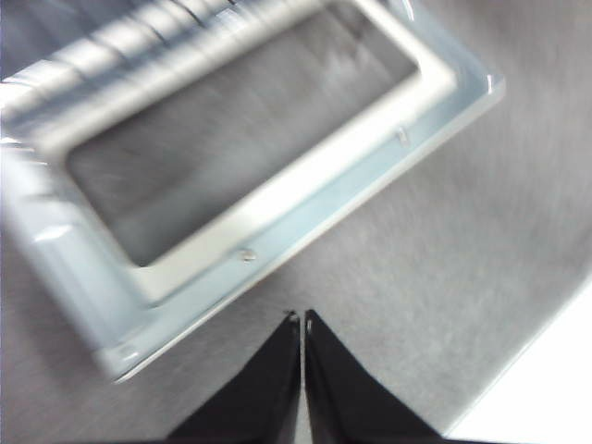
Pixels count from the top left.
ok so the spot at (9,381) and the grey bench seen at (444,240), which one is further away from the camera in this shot The grey bench seen at (444,240).
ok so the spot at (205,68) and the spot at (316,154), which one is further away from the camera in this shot The spot at (205,68).
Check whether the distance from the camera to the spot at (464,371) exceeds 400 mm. No.
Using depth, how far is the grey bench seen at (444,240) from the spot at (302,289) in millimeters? Around 104 mm.
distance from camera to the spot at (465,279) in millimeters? Around 280 mm.
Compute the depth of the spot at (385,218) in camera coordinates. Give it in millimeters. Around 289 mm.
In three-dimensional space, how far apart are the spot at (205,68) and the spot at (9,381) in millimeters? Around 237 mm.
